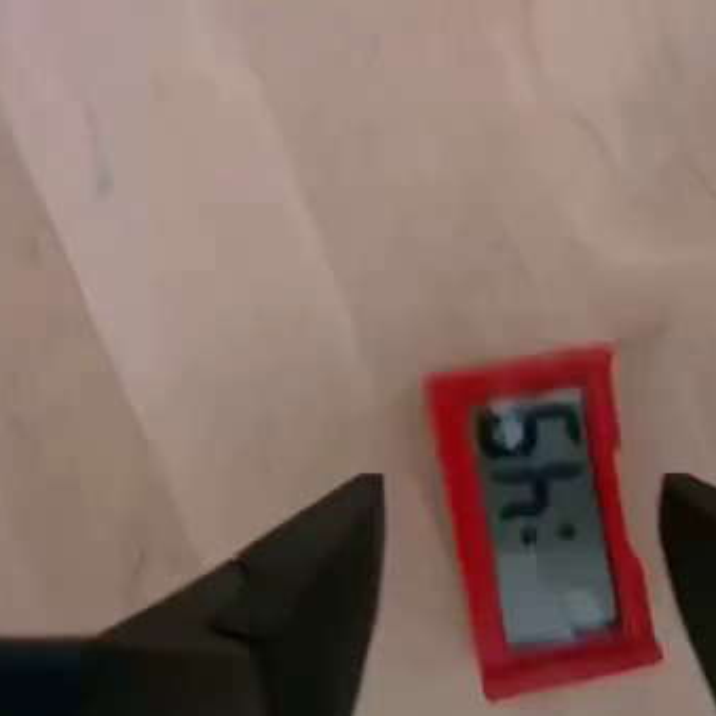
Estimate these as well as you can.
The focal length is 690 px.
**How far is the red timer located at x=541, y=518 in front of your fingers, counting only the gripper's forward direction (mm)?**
About 21 millimeters.

